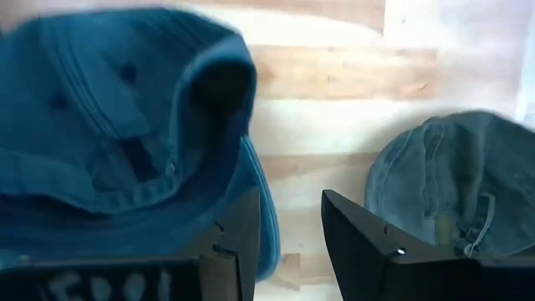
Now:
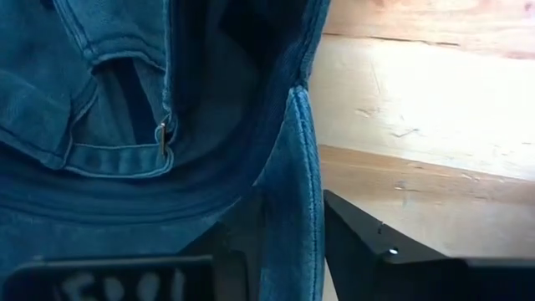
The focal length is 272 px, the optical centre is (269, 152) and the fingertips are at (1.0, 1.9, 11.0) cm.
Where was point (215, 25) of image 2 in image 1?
[187, 103]
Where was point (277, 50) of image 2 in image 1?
[229, 114]
